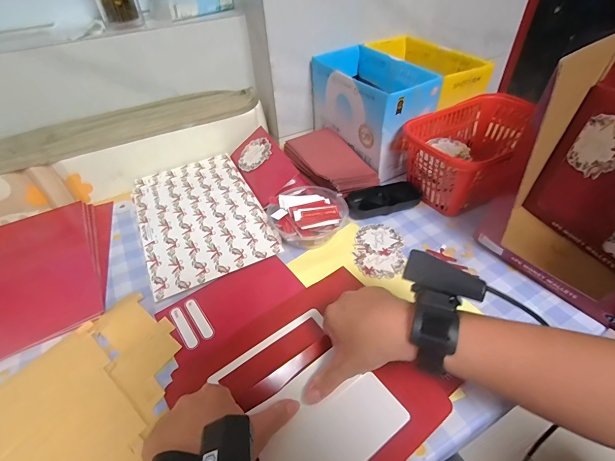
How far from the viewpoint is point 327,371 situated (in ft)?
1.071

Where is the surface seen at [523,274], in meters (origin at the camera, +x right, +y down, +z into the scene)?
(0.282, 0.057, 0.435)

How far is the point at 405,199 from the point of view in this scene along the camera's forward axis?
1.744ft

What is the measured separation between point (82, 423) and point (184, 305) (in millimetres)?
150

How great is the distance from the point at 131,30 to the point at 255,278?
0.511 metres

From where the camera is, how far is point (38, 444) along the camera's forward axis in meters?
0.312

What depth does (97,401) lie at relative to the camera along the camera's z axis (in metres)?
0.343

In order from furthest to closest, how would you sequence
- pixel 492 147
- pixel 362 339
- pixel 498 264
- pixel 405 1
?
1. pixel 405 1
2. pixel 492 147
3. pixel 498 264
4. pixel 362 339

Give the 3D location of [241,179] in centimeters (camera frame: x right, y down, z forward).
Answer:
(-11.6, -9.0, 58.8)

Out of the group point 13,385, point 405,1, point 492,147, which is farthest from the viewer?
point 405,1

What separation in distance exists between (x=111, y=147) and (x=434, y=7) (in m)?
0.724

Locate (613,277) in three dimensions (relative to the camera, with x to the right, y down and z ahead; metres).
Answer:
(0.382, 0.060, 0.418)

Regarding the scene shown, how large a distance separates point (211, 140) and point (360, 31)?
35.8 centimetres

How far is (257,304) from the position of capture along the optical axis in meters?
0.421

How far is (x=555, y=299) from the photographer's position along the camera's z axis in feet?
1.342

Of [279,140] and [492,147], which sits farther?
[279,140]

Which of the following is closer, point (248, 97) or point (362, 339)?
point (362, 339)

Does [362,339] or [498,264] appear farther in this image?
[498,264]

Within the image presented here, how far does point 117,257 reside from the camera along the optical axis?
1.622ft

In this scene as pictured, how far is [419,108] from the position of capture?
1.713ft

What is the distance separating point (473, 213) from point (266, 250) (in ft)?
1.035

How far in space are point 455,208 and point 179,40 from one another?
55.2cm

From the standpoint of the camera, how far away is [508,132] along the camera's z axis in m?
0.580
